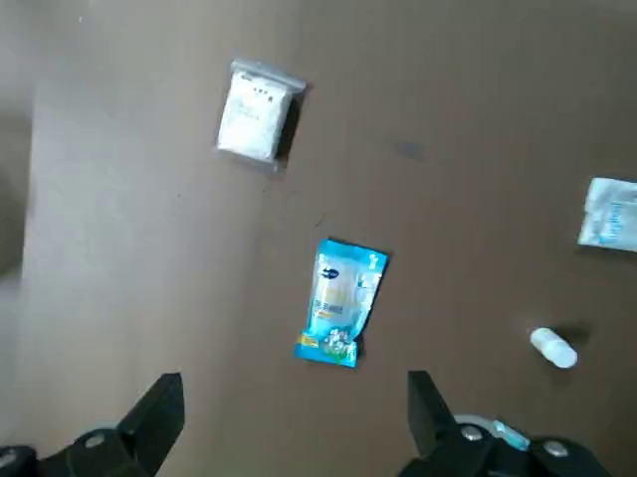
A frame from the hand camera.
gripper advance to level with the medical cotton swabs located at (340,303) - 14.7 inches
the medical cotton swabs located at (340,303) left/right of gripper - right
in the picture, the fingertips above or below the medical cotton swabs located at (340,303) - below
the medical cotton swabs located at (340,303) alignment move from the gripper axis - right by 1.4 inches, down by 3.0 inches
